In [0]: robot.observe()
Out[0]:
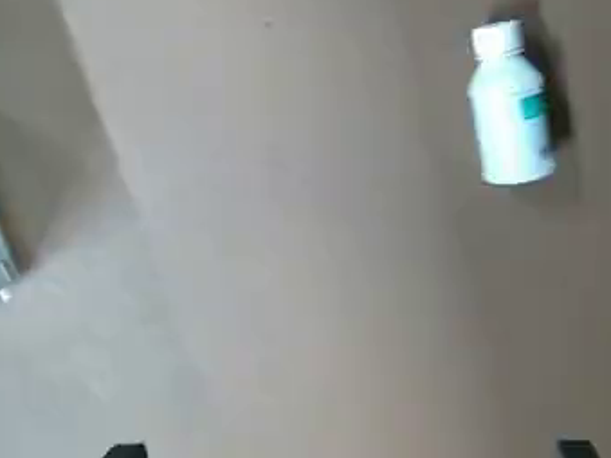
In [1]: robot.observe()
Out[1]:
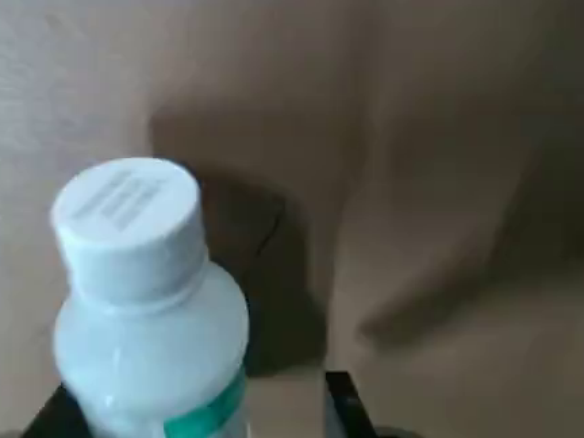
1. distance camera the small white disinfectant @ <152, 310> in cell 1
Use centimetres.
10.4 cm from the camera.
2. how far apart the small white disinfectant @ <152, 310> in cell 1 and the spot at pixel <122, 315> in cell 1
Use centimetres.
About 0.6 cm.
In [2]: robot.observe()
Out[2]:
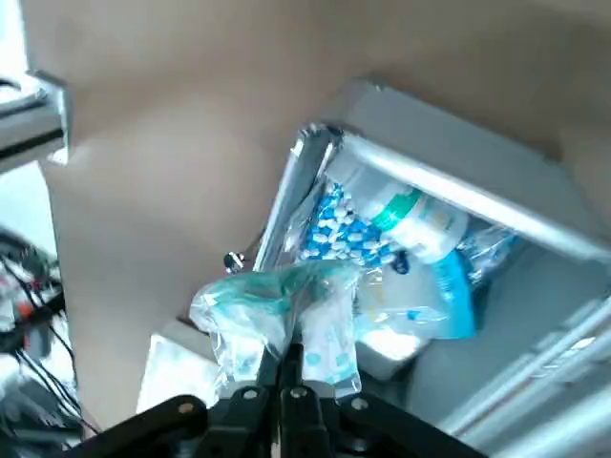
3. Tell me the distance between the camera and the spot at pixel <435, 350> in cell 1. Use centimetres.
About 16.2 cm from the camera.
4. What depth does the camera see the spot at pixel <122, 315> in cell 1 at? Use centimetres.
Around 10.3 cm.
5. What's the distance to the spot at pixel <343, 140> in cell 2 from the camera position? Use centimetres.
About 15.5 cm.
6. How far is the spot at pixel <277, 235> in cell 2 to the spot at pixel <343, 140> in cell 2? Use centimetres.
6.7 cm or so.
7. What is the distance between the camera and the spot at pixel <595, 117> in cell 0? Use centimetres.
Approximately 45.3 cm.
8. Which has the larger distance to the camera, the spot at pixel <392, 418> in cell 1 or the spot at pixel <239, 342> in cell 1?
It would be the spot at pixel <392, 418> in cell 1.
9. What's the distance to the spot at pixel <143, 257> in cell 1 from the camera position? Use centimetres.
Maybe 9.5 cm.
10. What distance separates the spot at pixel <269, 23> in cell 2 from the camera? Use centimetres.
Its depth is about 25.2 cm.
